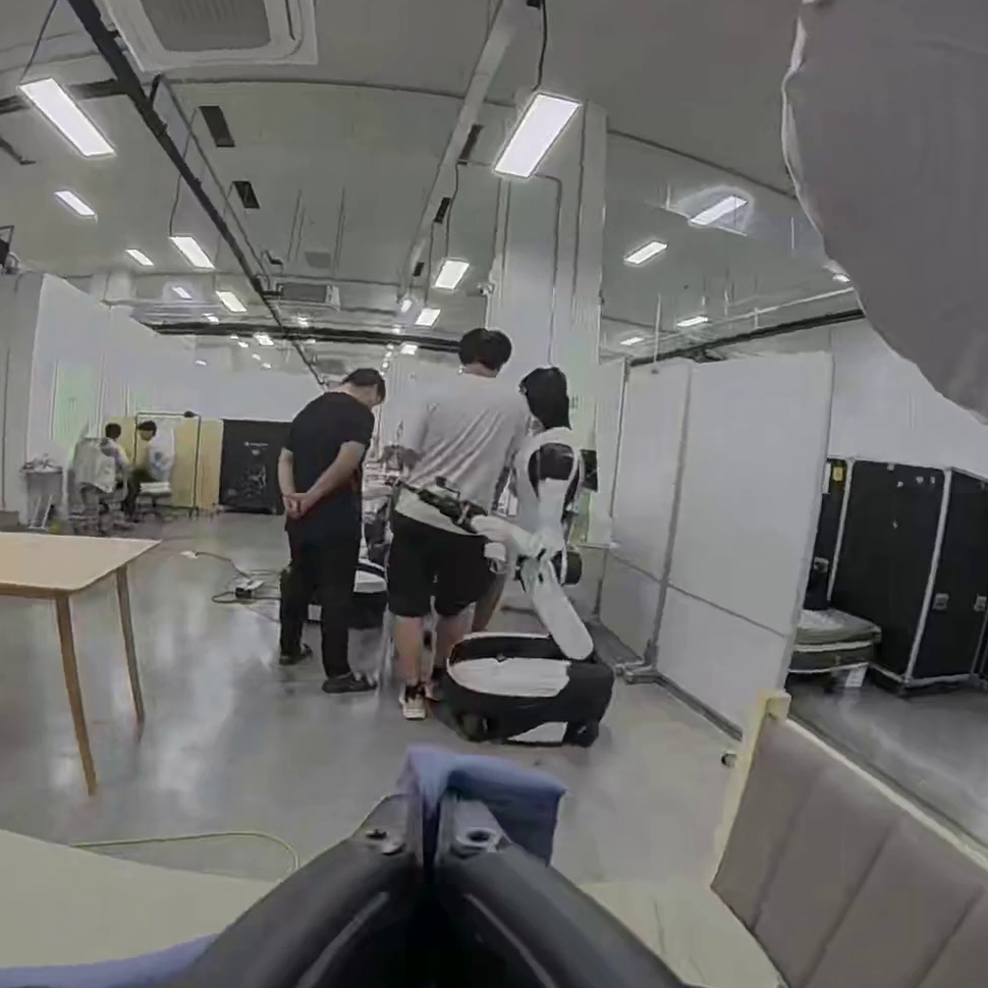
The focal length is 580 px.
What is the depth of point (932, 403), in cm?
493.1
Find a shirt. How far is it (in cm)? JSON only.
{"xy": [470, 430], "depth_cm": 219.6}
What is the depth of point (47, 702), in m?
2.193
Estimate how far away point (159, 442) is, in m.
6.653
